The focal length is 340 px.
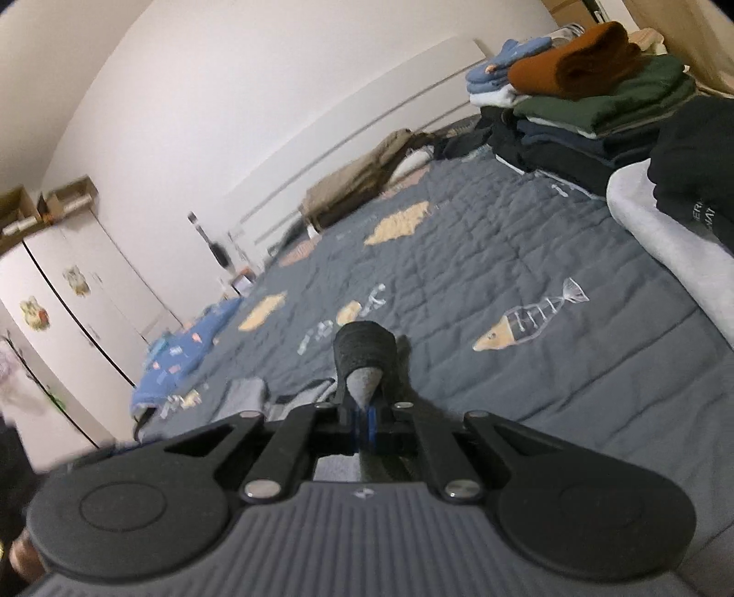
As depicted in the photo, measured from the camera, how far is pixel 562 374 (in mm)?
252

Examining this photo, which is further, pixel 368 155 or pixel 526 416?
pixel 368 155

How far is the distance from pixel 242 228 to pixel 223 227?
0.153 meters

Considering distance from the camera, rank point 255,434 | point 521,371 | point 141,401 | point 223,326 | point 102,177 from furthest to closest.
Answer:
point 102,177
point 223,326
point 141,401
point 521,371
point 255,434

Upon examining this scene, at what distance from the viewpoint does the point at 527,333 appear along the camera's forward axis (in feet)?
1.048

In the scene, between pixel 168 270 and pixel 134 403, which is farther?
pixel 168 270

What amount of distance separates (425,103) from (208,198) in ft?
4.856

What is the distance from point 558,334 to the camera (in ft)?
0.945

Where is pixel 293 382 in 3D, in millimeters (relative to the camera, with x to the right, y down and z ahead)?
(-119, 127, 568)

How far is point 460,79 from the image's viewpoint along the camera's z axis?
1.458m

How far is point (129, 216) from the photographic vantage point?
2147 millimetres

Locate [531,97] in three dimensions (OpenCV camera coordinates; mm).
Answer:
(302, -376, 471)

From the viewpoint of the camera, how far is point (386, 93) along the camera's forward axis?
1551 mm

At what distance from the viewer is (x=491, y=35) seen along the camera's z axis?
132.6 centimetres

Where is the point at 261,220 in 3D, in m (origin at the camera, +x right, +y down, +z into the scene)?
(-0.625, -0.541, 2.002)

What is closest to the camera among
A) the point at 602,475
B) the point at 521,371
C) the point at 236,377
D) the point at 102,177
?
the point at 602,475

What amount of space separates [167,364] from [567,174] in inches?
56.05

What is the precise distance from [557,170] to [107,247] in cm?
299.4

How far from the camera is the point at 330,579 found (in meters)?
0.036

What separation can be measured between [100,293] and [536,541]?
2800mm

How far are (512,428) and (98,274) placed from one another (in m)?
2.869

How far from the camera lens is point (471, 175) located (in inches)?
35.25
